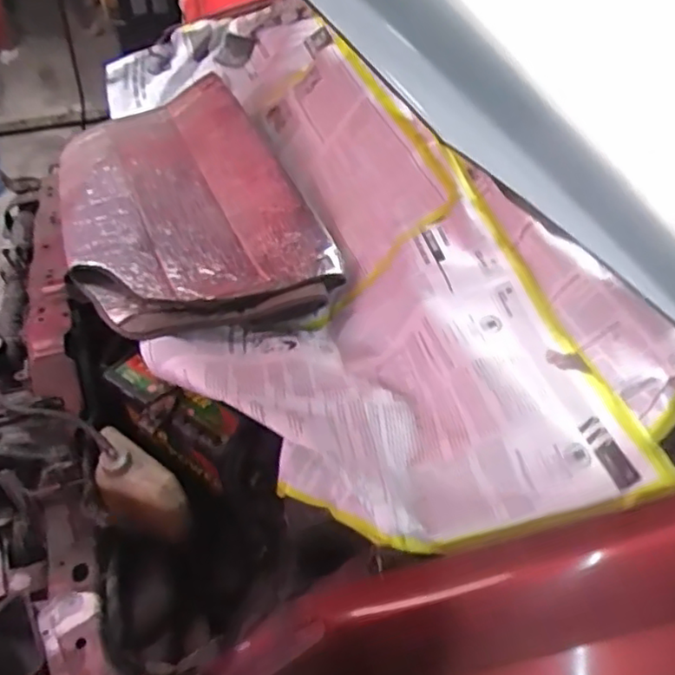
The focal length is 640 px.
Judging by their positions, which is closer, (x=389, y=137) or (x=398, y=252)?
(x=398, y=252)

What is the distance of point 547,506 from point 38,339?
75.3cm

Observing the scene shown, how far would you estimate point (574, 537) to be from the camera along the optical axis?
23.30 inches

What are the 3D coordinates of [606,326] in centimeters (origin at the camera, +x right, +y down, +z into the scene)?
(31.2, -1.3, 74.0)

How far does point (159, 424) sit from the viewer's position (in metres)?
0.84

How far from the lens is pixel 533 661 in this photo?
600 mm

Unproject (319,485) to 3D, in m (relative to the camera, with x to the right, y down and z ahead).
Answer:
(-0.020, 0.164, 0.711)

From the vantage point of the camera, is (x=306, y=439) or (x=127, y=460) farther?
(x=127, y=460)

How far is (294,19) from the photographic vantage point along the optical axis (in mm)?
1458

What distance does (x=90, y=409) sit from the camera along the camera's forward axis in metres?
0.93

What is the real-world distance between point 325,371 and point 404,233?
227 mm

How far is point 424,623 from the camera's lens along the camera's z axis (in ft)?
1.94

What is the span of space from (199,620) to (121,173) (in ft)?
2.48

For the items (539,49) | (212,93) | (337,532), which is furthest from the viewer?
(212,93)

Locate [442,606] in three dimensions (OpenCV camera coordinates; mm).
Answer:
(96, 248, 589)

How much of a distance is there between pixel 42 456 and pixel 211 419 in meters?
0.27

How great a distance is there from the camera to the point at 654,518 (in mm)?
584

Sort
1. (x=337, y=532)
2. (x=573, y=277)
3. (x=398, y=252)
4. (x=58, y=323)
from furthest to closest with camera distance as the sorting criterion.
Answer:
(x=58, y=323)
(x=398, y=252)
(x=573, y=277)
(x=337, y=532)

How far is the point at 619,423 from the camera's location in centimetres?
67.6

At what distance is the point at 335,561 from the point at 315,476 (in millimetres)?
93

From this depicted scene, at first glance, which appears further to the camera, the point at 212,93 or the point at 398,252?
the point at 212,93

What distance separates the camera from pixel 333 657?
59.5cm

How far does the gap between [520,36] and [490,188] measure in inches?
16.62
